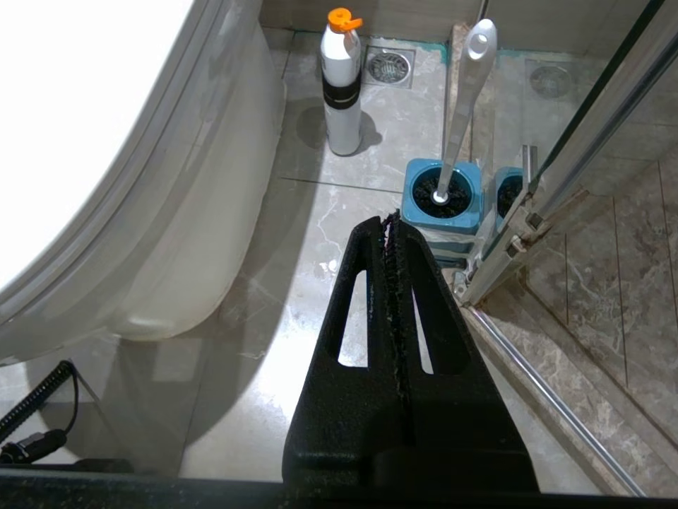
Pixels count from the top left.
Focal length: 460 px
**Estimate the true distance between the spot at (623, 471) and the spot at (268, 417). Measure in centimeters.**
48.1

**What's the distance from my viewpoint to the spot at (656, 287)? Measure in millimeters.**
678

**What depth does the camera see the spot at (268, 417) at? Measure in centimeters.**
66.4

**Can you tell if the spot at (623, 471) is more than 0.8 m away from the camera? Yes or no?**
No

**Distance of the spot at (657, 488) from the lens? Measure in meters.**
0.540

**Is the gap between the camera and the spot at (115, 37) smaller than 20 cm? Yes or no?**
No

